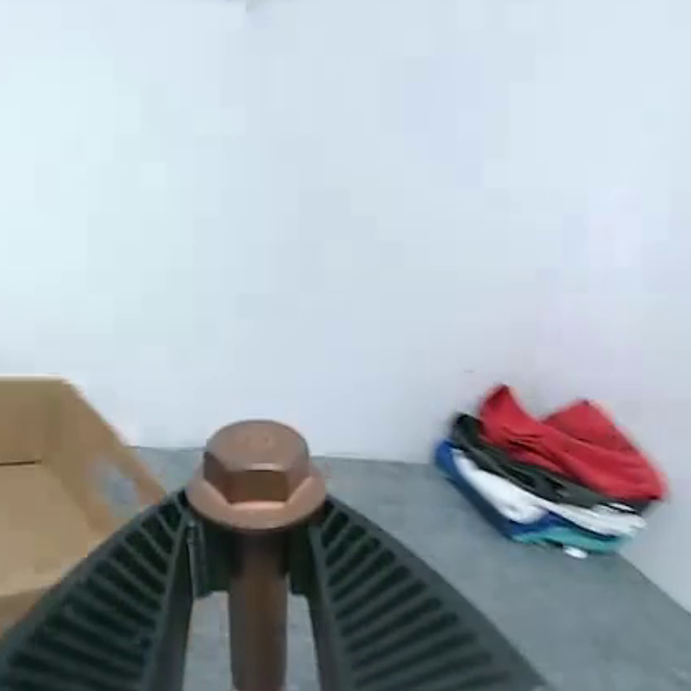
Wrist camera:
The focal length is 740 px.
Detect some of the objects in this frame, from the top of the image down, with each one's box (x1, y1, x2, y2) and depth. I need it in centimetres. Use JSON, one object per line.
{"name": "red cloth", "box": [478, 386, 665, 500], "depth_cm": 79.3}
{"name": "black cloth", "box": [449, 414, 651, 515], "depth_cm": 79.4}
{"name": "blue cloth", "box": [434, 440, 627, 552], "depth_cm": 72.9}
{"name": "white cloth", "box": [452, 449, 646, 536], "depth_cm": 72.2}

